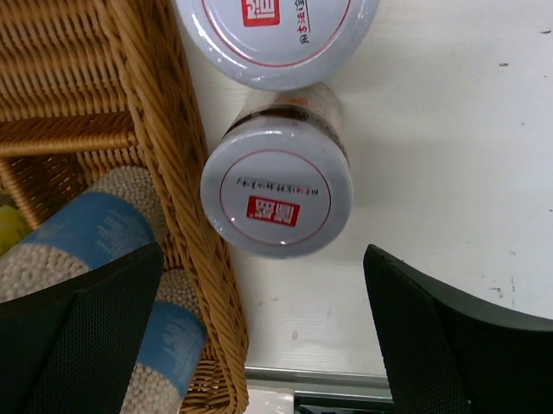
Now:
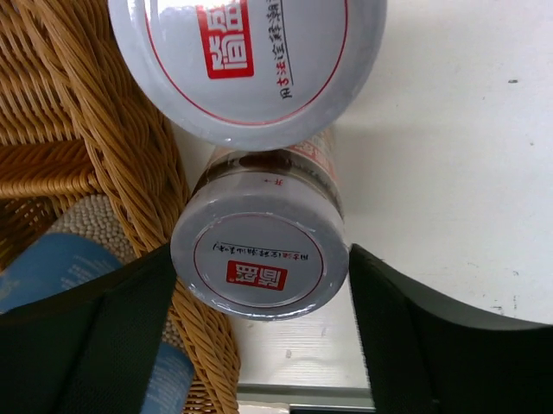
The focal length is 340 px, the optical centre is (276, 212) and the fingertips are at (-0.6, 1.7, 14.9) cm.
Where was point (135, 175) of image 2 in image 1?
[169, 134]
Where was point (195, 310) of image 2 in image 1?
[212, 266]
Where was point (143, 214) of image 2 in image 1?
[173, 168]
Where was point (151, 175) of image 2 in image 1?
[180, 141]
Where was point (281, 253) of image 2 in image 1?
[295, 188]
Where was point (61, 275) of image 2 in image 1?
[98, 224]
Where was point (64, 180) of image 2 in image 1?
[107, 136]
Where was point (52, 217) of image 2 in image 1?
[84, 187]
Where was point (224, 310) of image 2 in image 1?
[242, 249]
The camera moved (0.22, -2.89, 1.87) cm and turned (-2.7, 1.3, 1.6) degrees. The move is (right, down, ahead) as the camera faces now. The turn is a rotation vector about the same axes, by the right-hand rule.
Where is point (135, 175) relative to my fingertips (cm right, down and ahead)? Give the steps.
In image 1: (169, 134)
Lens distortion: small
Corrected for the turn = (169, 134) rotated by (2.7, -1.3, -1.6) degrees = (157, 119)
Parallax in y = 119 - 175 = -56 px
Pixels from centre = 119 - 212 = -93 px
Depth = (focal length × move down - pixels from centre × move ahead) / parallax = (340 × (-2.89) - (-93) × 1.87) / (-56) = (-982.6 - (-173.91)) / (-56) = -808.69 / (-56) = 14.4 cm
Right of the camera = (x - centre x) × depth / focal length = (135 - 276) × 14.4 / 340 = -6.0 cm
Down from the camera = (y - centre y) × depth / focal length = (175 - 212) × 14.4 / 340 = -1.6 cm
Offset = (right, down, depth) - fingertips = (-6.0, -1.6, 14.4) - (-0.6, 1.7, 14.9) = (-5.4, -3.3, -0.5) cm
Between the fingers? no
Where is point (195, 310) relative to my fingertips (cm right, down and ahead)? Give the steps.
In image 1: (212, 266)
Lens distortion: small
Corrected for the turn = (212, 266) rotated by (2.7, -1.3, -1.6) degrees = (206, 252)
Parallax in y = 252 - 310 = -58 px
Pixels from centre = 252 - 212 = 40 px
Depth = (focal length × move down - pixels from centre × move ahead) / parallax = (340 × (-2.89) - 40 × 1.87) / (-58) = (-982.6 - 74.8) / (-58) = -1057.4 / (-58) = 18.2 cm
Right of the camera = (x - centre x) × depth / focal length = (195 - 276) × 18.2 / 340 = -4.3 cm
Down from the camera = (y - centre y) × depth / focal length = (310 - 212) × 18.2 / 340 = 5.2 cm
Offset = (right, down, depth) - fingertips = (-4.3, 5.2, 18.2) - (-0.6, 1.7, 14.9) = (-3.7, 3.5, 3.3) cm
Between the fingers? no
